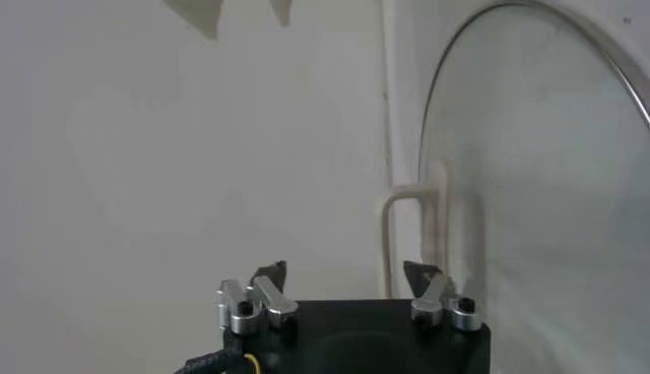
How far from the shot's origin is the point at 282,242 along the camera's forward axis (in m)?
0.58

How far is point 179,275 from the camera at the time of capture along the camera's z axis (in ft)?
1.94

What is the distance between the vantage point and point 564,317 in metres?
0.15

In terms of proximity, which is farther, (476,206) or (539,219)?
(476,206)

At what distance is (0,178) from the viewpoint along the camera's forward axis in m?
0.56

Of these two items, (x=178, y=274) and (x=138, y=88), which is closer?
(x=138, y=88)

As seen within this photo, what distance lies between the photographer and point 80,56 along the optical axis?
54.0cm

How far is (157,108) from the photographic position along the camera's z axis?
1.814 feet

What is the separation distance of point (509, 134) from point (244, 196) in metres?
0.46

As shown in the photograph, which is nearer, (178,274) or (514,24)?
(514,24)

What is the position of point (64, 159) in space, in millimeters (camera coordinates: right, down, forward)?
(-449, -53, 562)

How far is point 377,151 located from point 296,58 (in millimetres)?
202

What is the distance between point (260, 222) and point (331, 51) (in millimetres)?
307

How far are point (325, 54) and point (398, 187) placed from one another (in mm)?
245

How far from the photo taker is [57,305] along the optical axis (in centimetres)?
59.5

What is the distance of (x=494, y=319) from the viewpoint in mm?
215

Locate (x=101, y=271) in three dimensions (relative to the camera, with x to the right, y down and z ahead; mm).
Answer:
(-406, 146, 590)

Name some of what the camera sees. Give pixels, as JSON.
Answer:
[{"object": "handle", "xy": [386, 239]}]
